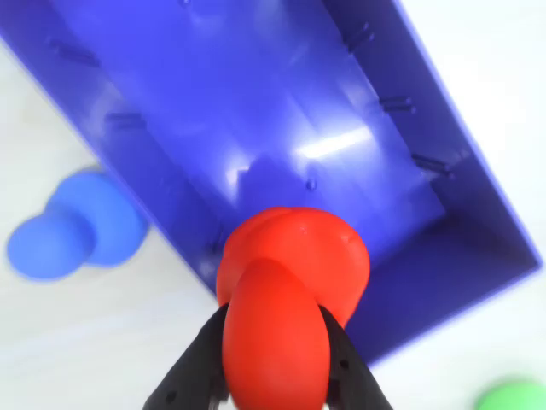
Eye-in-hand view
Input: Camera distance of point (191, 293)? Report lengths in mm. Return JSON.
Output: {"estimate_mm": 208}
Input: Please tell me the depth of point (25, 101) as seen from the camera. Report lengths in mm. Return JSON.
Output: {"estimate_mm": 187}
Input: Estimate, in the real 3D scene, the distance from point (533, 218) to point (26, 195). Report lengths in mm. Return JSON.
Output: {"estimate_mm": 318}
